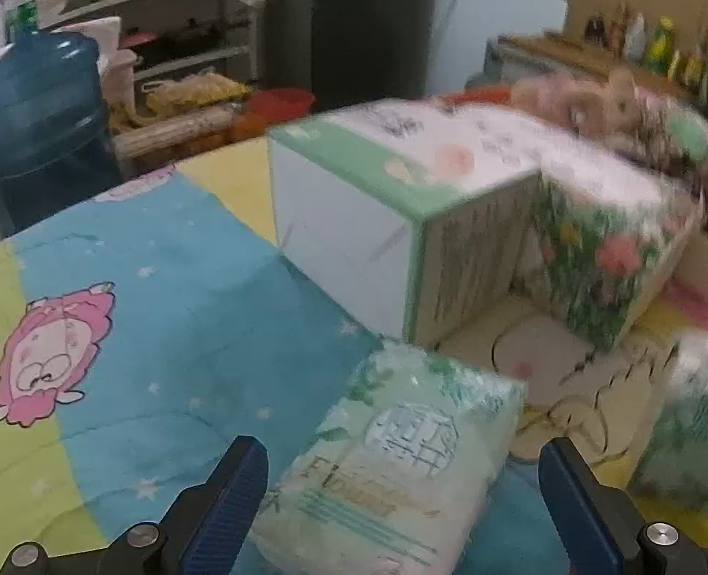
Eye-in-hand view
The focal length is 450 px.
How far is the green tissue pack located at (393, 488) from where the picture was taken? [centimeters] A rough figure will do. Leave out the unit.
10
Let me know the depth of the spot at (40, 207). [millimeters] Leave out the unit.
687
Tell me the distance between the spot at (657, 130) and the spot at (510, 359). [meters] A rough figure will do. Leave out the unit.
0.23
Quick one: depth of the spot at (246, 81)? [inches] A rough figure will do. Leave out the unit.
74
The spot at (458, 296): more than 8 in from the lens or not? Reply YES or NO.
NO
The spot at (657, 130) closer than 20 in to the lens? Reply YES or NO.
YES
